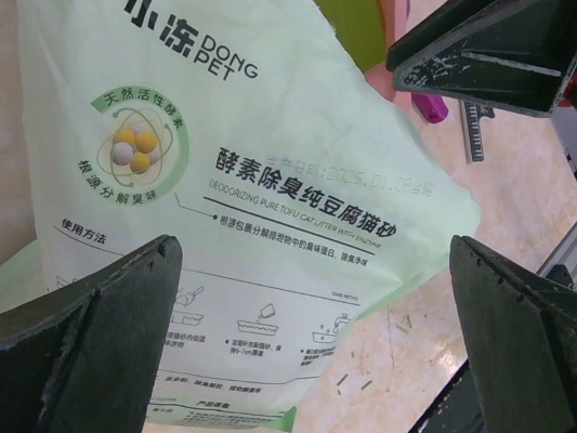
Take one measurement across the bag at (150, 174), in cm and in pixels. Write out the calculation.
Real size ≈ 16.9 cm
Endpoints: (39, 244), (346, 53)
Apparent size = √((346 − 39)² + (244 − 53)²) = 362 px
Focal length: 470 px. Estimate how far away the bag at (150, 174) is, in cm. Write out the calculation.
Distance from the camera = focal length × real size ÷ apparent size = 470 × 16.9 ÷ 362 = 21.9 cm
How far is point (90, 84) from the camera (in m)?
0.178
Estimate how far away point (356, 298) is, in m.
0.280
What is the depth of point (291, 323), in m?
0.253
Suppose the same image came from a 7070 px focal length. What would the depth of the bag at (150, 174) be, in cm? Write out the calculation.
Distance from the camera = focal length × real size ÷ apparent size = 7070 × 16.9 ÷ 362 = 330.1 cm
